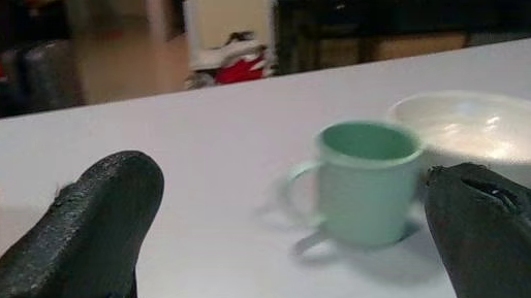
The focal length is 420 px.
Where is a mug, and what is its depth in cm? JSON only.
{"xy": [366, 181], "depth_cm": 31.6}
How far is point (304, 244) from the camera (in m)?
0.350
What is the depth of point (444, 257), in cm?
9.3
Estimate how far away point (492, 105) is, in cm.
44.9
